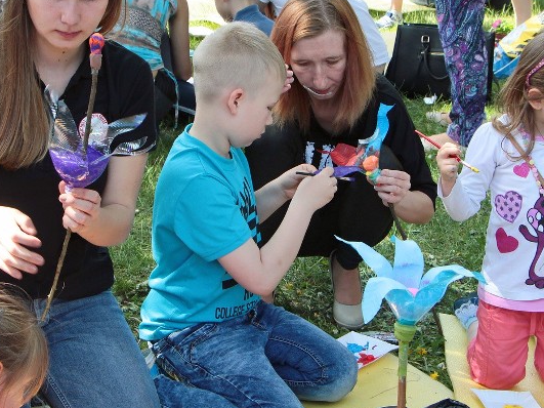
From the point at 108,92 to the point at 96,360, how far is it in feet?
2.17

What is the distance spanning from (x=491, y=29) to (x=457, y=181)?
3.59 m

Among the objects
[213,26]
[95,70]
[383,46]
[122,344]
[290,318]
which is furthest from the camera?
[213,26]

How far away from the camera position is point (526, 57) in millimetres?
2718

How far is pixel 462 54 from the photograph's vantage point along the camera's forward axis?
4.24 meters

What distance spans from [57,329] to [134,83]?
0.65m

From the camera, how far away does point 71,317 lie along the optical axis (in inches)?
90.9

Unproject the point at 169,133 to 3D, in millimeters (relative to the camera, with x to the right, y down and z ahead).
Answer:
(-512, -351, 4540)

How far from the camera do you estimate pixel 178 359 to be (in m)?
2.50

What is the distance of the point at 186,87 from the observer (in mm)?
4605

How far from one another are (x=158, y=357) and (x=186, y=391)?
129mm

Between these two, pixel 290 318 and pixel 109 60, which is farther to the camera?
pixel 290 318

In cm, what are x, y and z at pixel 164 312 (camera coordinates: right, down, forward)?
(-30, 30, 254)

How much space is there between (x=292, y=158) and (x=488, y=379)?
0.91 metres

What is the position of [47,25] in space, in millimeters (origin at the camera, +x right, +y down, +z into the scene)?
(-518, -412, 2089)

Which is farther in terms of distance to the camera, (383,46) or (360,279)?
(383,46)

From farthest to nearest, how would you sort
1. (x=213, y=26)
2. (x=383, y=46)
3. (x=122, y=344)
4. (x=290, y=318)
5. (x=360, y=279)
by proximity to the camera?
(x=213, y=26), (x=383, y=46), (x=360, y=279), (x=290, y=318), (x=122, y=344)

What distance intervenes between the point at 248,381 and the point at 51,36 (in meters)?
1.03

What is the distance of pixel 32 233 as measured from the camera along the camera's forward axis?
194 centimetres

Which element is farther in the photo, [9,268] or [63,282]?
[63,282]

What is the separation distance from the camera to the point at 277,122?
291 cm

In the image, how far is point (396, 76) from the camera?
5.16 metres

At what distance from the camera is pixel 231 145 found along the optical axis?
2.55 metres
